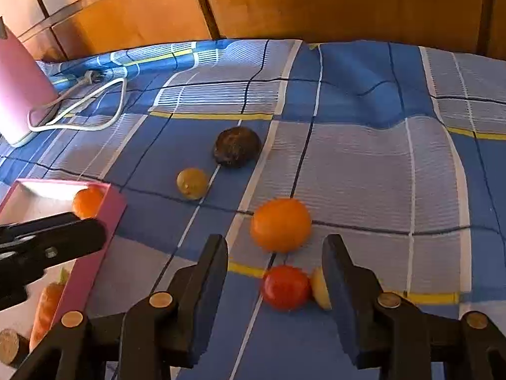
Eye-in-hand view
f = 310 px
Q: Answer right or left: where is the glossy red tomato at (x=286, y=287) relative to the carrot at (x=49, y=305) in the photo?
A: right
Q: Left or right: which way does the pink-rimmed tray at (x=92, y=265) travel to reach the dull yellow-green round fruit at (x=192, y=183) in this shot?
A: right
Q: Compared with the blue plaid bedcover at (x=479, y=171), is the pink-rimmed tray at (x=92, y=265) further right or left in the photo?
A: left
Q: Starting at the glossy red tomato at (x=286, y=287) in the picture, would you move down or up to reach the dull yellow-green round fruit at (x=192, y=183)?
A: up
